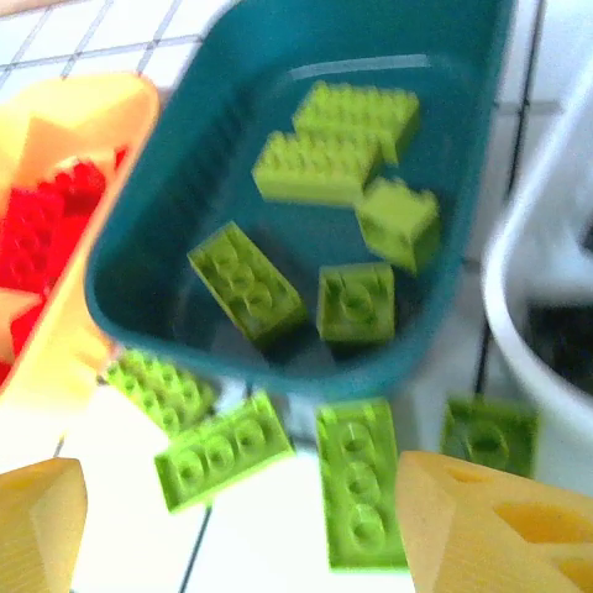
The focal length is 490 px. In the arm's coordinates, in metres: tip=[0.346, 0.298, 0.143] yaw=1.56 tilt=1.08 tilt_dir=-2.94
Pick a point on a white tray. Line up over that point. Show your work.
White tray: at (526, 246)
Going straight down, the gripper lands at: (352, 548)
Offset right in the image: about 0.083 m
Offset up in the image: about 0.091 m
Image right, in the arm's axes = (cos(yaw), sin(yaw)) = (cos(1.56), sin(1.56)) = (0.011, 1.000)
Image up, in the arm's axes = (-sin(yaw), cos(yaw)) = (-1.000, 0.011)
Move = offset right * image right + offset up * image up = 0.083 * (0.011, 1.000) + 0.091 * (-1.000, 0.011) = (-0.090, 0.084) m
Goal = tip + move = (0.346, 0.298) + (-0.090, 0.084) = (0.256, 0.382) m
Length of the move = sqrt((-0.090)^2 + 0.084^2) = 0.123 m
Lined up before the move (within 0.02 m)? 0.123 >= 0.02, so no
